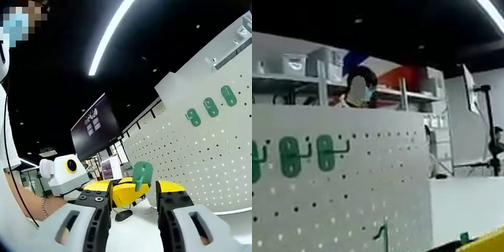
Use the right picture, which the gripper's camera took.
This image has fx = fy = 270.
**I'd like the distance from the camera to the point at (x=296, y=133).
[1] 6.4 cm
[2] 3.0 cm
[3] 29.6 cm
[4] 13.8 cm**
[3]

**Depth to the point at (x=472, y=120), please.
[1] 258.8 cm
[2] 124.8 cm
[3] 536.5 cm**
[3]

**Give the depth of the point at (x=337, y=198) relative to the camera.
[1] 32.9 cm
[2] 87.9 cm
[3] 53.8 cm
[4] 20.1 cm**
[1]

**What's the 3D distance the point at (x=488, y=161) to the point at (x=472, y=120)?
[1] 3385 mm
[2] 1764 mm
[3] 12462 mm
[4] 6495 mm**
[1]

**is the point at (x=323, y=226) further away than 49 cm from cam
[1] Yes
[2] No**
[2]

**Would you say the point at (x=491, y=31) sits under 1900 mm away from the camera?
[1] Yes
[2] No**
[2]

